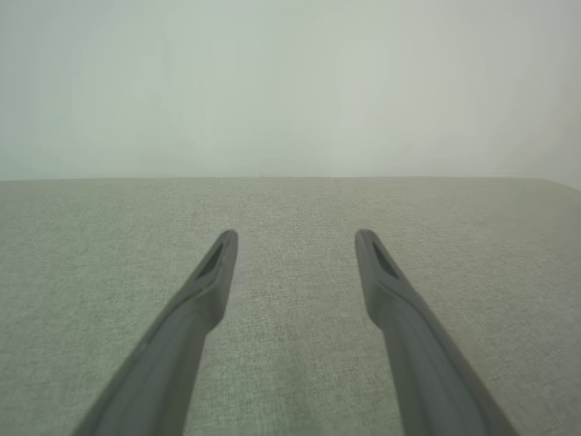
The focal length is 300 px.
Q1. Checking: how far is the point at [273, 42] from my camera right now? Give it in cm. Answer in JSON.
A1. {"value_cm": 47.3}

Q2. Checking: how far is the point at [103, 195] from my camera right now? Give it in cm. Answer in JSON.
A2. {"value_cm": 30.4}

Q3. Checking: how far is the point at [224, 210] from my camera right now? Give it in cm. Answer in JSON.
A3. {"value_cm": 29.4}

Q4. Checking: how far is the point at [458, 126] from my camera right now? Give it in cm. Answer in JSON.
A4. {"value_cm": 62.3}

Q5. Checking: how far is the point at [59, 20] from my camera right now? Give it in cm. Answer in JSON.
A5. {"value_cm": 39.8}

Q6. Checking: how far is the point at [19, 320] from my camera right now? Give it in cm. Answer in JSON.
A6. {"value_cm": 16.5}

